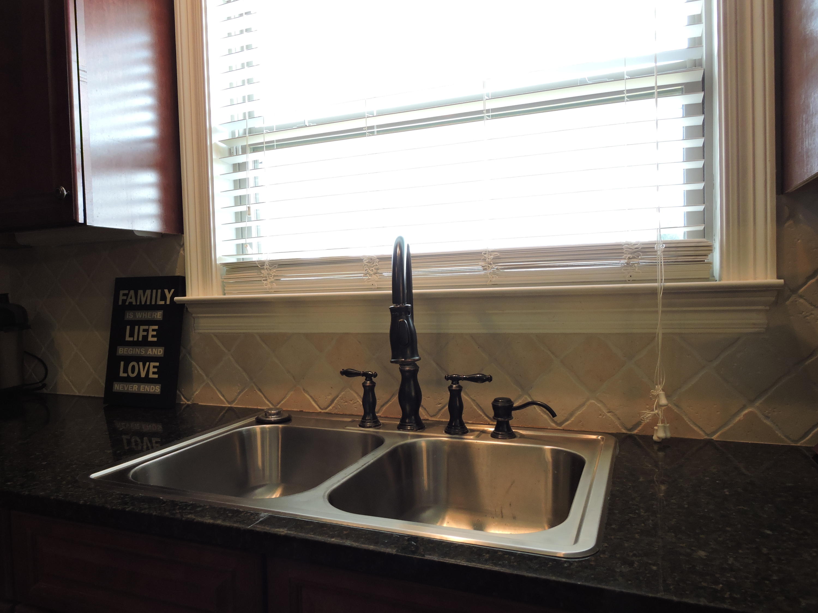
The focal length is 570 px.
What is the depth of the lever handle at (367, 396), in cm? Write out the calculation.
Edges: (358, 370), (362, 427)
Physical size ≈ 12.9 cm
Apparent size = √((362 - 358)² + (427 - 370)²) = 57 px
Distance from the camera = focal length · physical size / apparent size = 570 · 12.9 / 57 = 129.0 cm
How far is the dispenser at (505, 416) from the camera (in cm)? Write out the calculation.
Edges: (493, 414), (556, 416)
Physical size ≈ 12.4 cm
Apparent size = √((556 - 493)² + (416 - 414)²) = 63 px
Distance from the camera = focal length · physical size / apparent size = 570 · 12.4 / 63 = 112.2 cm
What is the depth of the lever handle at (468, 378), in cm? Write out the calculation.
Edges: (445, 379), (492, 377)
Physical size ≈ 9.7 cm
Apparent size = √((492 - 445)² + (379 - 377)²) = 47 px
Distance from the camera = focal length · physical size / apparent size = 570 · 9.7 / 47 = 117.6 cm
